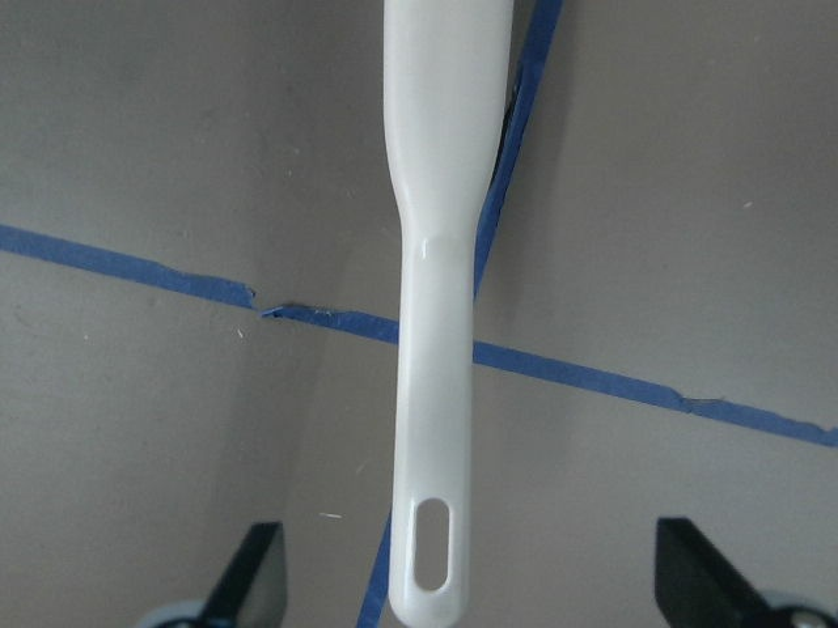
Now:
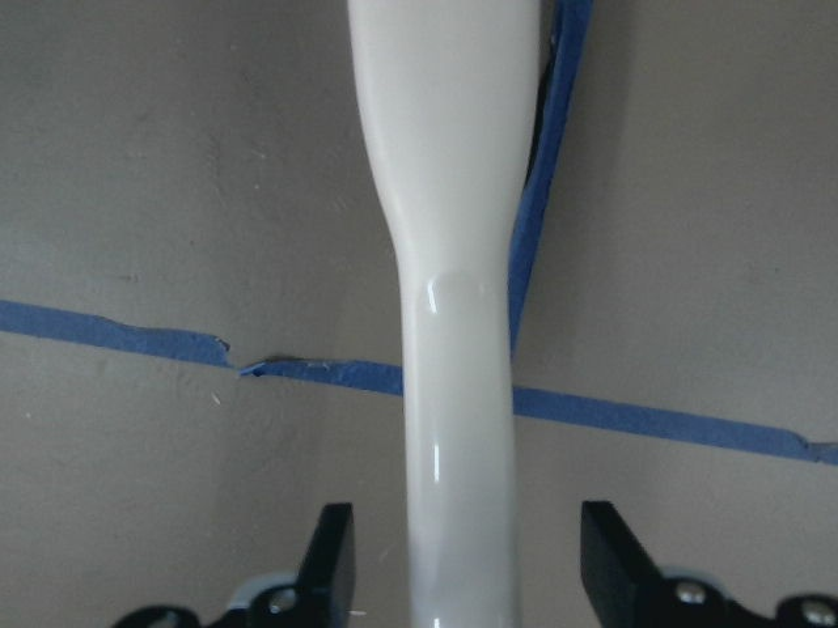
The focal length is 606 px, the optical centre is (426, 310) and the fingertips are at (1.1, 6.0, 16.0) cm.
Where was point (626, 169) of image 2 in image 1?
[561, 184]
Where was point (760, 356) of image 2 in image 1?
[651, 329]
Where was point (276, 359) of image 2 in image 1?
[291, 305]
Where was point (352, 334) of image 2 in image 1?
[352, 290]
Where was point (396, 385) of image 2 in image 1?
[381, 332]
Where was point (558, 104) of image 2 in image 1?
[515, 135]
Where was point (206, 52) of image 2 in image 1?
[262, 71]
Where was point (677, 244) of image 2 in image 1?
[595, 241]
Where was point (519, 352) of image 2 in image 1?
[476, 312]
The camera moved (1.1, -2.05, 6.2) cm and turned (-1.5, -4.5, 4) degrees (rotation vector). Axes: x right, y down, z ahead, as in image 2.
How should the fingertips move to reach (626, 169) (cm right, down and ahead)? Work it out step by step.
Match in image 1: (561, 184)
Lens distortion: small
Without the rotation = (561, 184) rotated by (1.5, 4.5, -4) degrees = (603, 154)
Parallax in x = 603 - 626 = -23 px
Pixels from centre = 603 - 426 = 177 px
Depth = (focal length · move right - pixels from centre · move ahead) / parallax = (606 · 1.1 - 177 · 6.2) / (-23) = (666.6 - 1097.4) / (-23) = -430.8 / (-23) = 18.7 cm
Right of the camera = (x - centre x) · depth / focal length = (626 - 426) · 18.7 / 606 = 6.2 cm
Down from the camera = (y - centre y) · depth / focal length = (169 - 310) · 18.7 / 606 = -4.4 cm
Offset = (right, down, depth) - fingertips = (6.2, -4.4, 18.7) - (1.1, 6.0, 16.0) = (5.1, -10.4, 2.7) cm
Between the fingers? no
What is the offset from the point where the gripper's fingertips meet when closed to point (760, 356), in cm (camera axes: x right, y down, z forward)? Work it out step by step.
Match in image 1: (651, 329)
Lens distortion: small
Without the rotation = (651, 329) rotated by (1.5, 4.5, -4) degrees = (707, 296)
Parallax in y = 296 - 356 = -60 px
Pixels from centre = 296 - 310 = -14 px
Depth = (focal length · move down - pixels from centre · move ahead) / parallax = (606 · (-2.05) - (-14) · 6.2) / (-60) = (-1242.3 - (-86.8)) / (-60) = -1155.5 / (-60) = 19.3 cm
Right of the camera = (x - centre x) · depth / focal length = (760 - 426) · 19.3 / 606 = 10.6 cm
Down from the camera = (y - centre y) · depth / focal length = (356 - 310) · 19.3 / 606 = 1.5 cm
Offset = (right, down, depth) - fingertips = (10.6, 1.5, 19.3) - (1.1, 6.0, 16.0) = (9.5, -4.5, 3.3) cm
Between the fingers? no
